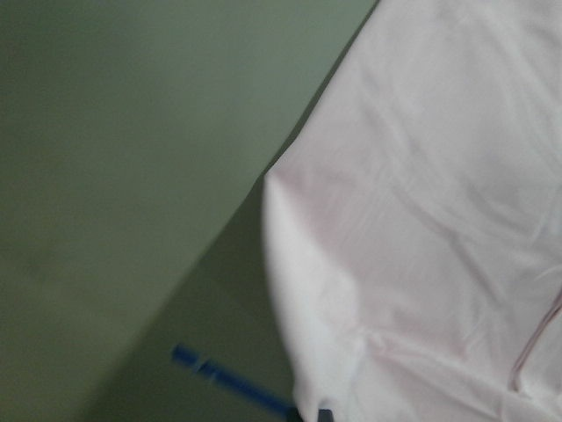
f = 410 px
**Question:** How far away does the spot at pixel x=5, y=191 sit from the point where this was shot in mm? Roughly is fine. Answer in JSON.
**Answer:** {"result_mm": 272}

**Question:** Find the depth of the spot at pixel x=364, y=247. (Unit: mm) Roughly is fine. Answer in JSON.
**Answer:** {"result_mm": 296}

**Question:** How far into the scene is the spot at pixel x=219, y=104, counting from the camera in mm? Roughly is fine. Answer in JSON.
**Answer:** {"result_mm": 289}

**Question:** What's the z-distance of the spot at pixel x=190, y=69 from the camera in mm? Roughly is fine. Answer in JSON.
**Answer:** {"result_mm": 286}

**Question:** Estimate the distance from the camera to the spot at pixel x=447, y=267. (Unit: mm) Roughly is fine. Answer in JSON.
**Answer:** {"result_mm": 309}

